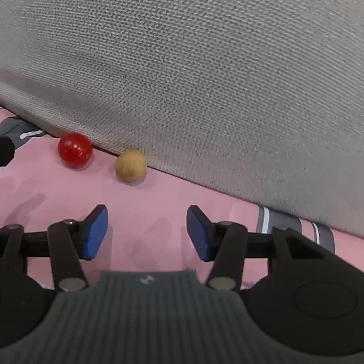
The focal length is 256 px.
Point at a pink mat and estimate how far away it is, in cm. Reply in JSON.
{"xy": [172, 204], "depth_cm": 19.8}
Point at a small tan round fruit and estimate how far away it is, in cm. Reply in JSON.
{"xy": [130, 165], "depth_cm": 19.4}
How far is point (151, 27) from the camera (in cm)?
13.4
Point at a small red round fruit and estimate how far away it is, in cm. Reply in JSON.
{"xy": [74, 149], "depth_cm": 19.8}
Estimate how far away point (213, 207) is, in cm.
19.8
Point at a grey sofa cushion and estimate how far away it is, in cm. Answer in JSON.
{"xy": [203, 40], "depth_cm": 13.0}
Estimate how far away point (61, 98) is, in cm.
18.5
